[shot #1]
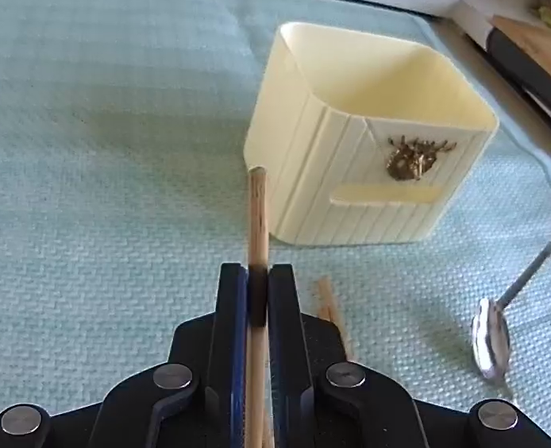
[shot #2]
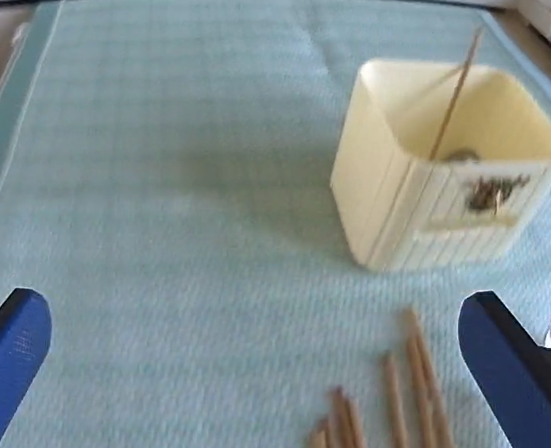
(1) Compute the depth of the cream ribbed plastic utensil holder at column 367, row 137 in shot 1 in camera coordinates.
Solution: Judging by eye, the cream ribbed plastic utensil holder at column 367, row 137 in shot 1 is 12.0 inches from the camera.
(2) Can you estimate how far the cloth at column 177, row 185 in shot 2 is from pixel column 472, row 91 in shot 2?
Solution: Going straight from pixel column 472, row 91 in shot 2 to the cloth at column 177, row 185 in shot 2 covers 11.2 inches.
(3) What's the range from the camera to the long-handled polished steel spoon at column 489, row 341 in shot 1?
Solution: The long-handled polished steel spoon at column 489, row 341 in shot 1 sits 13.1 inches from the camera.
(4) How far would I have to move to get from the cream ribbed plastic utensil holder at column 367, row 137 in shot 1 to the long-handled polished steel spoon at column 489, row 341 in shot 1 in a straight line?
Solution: Going straight from the cream ribbed plastic utensil holder at column 367, row 137 in shot 1 to the long-handled polished steel spoon at column 489, row 341 in shot 1 covers 7.0 inches.
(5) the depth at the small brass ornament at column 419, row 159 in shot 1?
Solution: Judging by eye, the small brass ornament at column 419, row 159 in shot 1 is 12.7 inches from the camera.
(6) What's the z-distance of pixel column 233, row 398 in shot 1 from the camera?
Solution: From where the picture was taken, pixel column 233, row 398 in shot 1 is about 3.0 inches away.
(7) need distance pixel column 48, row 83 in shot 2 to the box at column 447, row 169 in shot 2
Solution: The direct distance between pixel column 48, row 83 in shot 2 and the box at column 447, row 169 in shot 2 works out to 17.6 inches.
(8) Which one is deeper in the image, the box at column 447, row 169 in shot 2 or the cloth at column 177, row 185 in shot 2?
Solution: Of the pair the cloth at column 177, row 185 in shot 2 and the box at column 447, row 169 in shot 2, the one farther out is the cloth.
